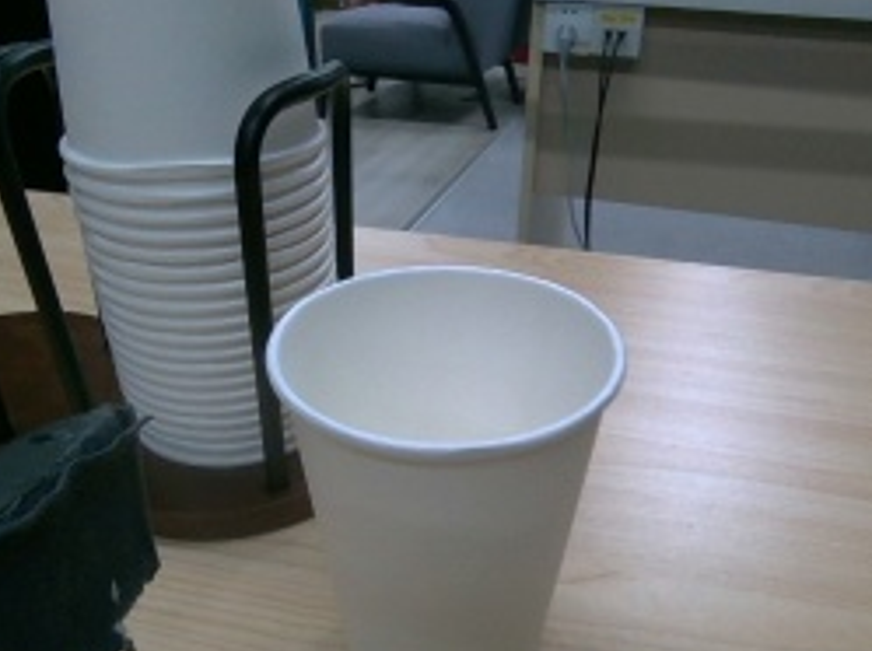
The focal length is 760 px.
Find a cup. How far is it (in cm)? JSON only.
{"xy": [450, 477], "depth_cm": 13.5}
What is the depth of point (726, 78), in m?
1.318
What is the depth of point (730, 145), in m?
1.373
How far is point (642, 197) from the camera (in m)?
1.462
